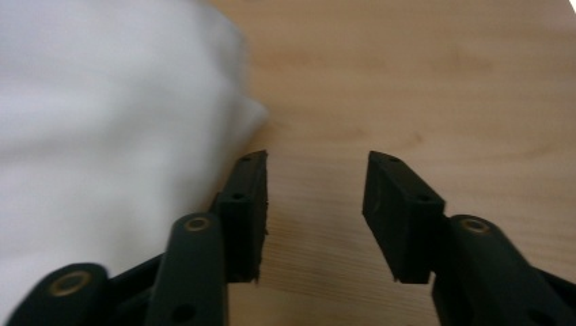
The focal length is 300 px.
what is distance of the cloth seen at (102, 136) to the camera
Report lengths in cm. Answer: That's 12.8 centimetres.
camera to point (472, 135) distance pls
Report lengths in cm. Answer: 17.2 centimetres.
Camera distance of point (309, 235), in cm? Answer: Somewhere near 15.3 centimetres.
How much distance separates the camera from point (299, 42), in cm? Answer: Point (299, 42) sits about 23.4 centimetres away.
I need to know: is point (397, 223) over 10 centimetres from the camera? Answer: No.
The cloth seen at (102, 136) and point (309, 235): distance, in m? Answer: 0.107 metres or so.
